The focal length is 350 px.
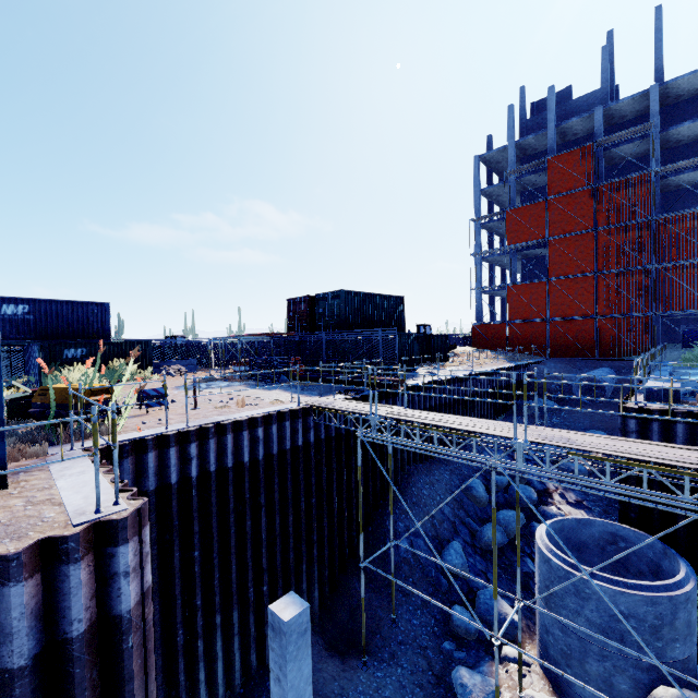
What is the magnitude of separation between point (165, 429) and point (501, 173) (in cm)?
5086

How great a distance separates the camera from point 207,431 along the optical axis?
9.40 m

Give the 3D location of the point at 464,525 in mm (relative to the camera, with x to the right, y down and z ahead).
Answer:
(5005, 7661, 15180)

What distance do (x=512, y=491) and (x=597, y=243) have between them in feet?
93.8

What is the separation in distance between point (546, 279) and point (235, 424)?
115ft

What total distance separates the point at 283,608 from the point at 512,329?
36449 mm

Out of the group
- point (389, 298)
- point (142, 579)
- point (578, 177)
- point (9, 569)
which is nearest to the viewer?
point (9, 569)

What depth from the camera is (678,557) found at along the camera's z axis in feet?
29.0

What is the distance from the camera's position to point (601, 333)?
3200 cm

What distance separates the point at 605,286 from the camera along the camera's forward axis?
104 ft

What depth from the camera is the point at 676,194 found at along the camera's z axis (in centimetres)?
3266

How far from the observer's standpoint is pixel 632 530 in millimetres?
10188

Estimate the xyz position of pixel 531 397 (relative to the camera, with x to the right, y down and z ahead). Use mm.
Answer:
(14018, 3724, 26781)

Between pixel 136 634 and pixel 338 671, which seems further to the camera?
pixel 338 671

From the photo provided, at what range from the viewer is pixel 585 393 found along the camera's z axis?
84.9 feet

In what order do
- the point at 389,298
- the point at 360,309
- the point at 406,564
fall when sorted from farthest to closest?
the point at 389,298
the point at 360,309
the point at 406,564

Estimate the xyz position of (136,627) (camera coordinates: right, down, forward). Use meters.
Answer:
(-2.84, 3.73, 4.67)

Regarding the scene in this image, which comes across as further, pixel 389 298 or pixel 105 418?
pixel 389 298

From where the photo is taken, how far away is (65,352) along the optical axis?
821 inches

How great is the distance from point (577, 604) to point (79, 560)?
1051cm

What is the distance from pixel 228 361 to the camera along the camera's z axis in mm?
32281

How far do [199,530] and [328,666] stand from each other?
6146 mm

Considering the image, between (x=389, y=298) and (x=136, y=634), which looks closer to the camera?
(x=136, y=634)
